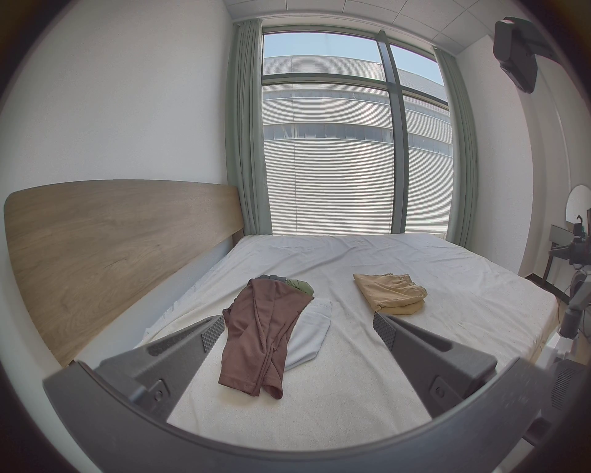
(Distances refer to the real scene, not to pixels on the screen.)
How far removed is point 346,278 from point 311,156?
1.19 meters

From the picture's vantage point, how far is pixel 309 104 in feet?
4.21

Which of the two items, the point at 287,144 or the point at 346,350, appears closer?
the point at 346,350

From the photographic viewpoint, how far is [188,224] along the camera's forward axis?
0.70 m

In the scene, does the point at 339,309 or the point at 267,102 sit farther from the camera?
the point at 267,102

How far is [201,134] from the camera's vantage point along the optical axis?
856 mm

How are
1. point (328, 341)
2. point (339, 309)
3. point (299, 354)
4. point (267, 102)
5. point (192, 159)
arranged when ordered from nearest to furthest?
point (299, 354)
point (328, 341)
point (339, 309)
point (192, 159)
point (267, 102)

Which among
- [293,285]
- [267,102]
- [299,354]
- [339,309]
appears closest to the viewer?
[299,354]

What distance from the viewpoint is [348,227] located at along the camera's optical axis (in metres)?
1.57

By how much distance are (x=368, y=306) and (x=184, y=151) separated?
3.812 feet

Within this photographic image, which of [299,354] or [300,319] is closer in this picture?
[299,354]

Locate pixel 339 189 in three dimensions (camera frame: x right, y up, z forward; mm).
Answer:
(425, 462, 1483)

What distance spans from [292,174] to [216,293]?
122.9 cm

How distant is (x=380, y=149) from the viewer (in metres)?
1.39

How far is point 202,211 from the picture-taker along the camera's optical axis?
83.1cm

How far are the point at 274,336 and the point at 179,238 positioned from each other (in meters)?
0.60

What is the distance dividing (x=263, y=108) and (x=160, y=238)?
1.52 metres

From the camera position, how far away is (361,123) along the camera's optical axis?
1.32m

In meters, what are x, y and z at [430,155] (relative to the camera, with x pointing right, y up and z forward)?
(1.466, 0.882, 1.281)

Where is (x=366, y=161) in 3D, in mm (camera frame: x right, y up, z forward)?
(711, 753, 1417)

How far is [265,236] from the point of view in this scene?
1.47 meters

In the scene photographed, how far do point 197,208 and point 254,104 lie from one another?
1.07m

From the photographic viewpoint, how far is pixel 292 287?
1.917 feet
